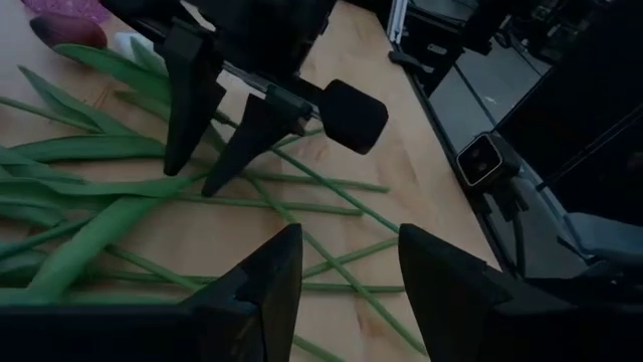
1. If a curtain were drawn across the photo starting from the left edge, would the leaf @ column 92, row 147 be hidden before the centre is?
Yes
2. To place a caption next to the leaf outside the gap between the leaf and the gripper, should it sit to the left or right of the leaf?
Left
